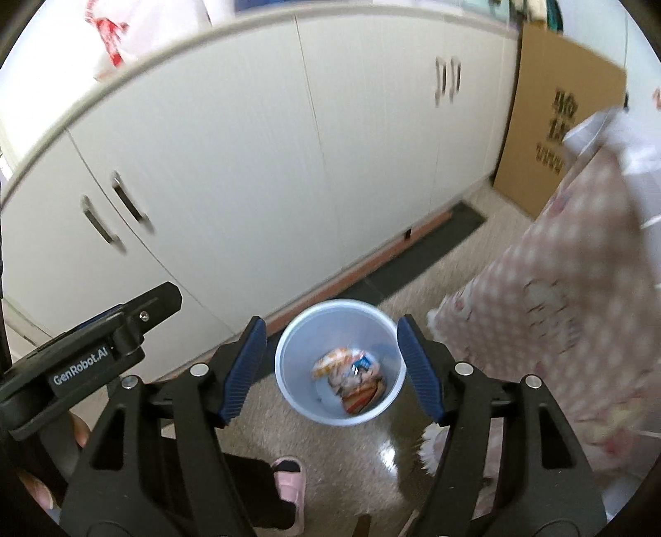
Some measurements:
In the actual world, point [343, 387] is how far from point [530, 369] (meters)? 0.498 m
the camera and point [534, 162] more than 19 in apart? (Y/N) Y
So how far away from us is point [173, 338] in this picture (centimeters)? 55.8 cm
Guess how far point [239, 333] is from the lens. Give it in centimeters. 71.0 cm
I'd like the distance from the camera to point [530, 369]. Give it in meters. 0.208 m
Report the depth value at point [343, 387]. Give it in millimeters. 608 mm
